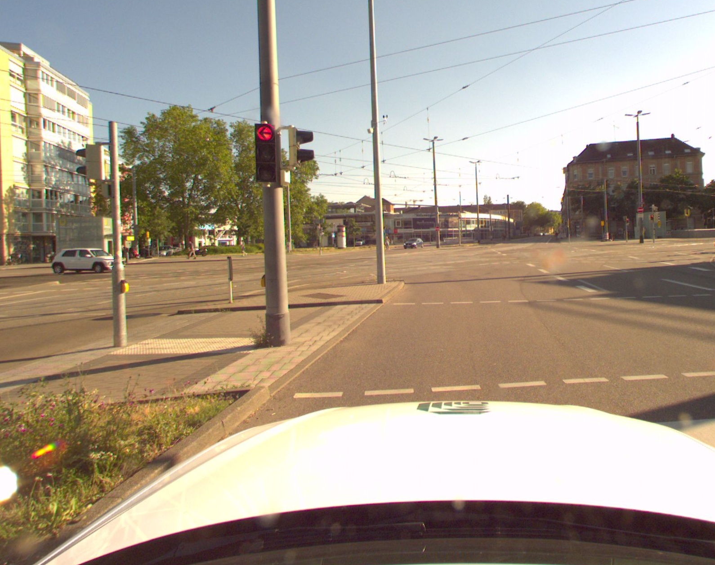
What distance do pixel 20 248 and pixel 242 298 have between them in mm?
54689

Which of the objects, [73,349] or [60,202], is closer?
[73,349]

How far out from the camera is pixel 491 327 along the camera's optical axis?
24.3ft

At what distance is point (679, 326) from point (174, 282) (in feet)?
62.7

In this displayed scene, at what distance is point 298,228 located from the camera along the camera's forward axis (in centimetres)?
7452

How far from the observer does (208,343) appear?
294 inches

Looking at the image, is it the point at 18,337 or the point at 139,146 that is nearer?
the point at 18,337

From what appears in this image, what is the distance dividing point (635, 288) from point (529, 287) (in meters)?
3.05

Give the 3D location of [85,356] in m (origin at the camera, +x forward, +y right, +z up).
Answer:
(7.44, -3.79, -1.00)

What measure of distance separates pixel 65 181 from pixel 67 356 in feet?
213

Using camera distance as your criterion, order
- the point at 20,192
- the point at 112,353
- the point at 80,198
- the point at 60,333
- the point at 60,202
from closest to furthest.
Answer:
the point at 112,353 < the point at 60,333 < the point at 20,192 < the point at 60,202 < the point at 80,198

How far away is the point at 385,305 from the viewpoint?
10.2m

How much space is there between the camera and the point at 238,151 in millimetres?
73963

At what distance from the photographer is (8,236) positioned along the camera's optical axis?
54.6 metres

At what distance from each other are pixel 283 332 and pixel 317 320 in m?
1.97

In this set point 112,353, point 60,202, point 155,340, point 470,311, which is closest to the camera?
point 112,353

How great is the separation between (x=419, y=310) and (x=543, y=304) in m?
2.87

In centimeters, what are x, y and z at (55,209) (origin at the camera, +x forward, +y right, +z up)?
(6075, -3519, 914)

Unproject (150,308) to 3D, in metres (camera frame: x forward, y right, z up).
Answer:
(12.21, -4.89, -0.56)

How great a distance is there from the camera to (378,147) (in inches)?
536

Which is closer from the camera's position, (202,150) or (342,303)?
(342,303)

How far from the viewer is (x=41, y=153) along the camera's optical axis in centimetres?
5750

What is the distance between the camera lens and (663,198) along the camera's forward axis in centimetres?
6601
